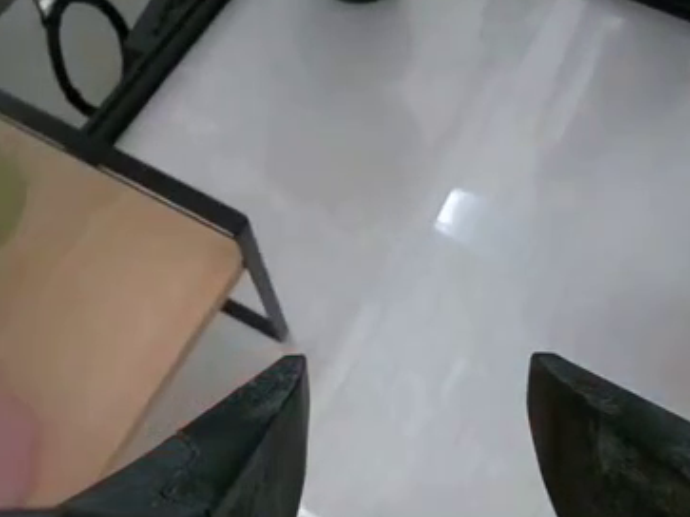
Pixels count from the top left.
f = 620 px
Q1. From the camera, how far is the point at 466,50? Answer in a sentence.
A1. The point at 466,50 sits about 54.4 centimeters away.

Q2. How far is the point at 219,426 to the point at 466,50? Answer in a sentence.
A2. I'd say 52.5 centimeters.

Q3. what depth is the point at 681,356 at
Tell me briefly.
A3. About 42.6 centimeters from the camera.

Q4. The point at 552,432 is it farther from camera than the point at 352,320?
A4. no

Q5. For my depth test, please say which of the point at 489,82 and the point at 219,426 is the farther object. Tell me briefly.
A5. Looks like the point at 489,82.

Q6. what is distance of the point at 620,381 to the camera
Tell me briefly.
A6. Around 42.1 centimeters.

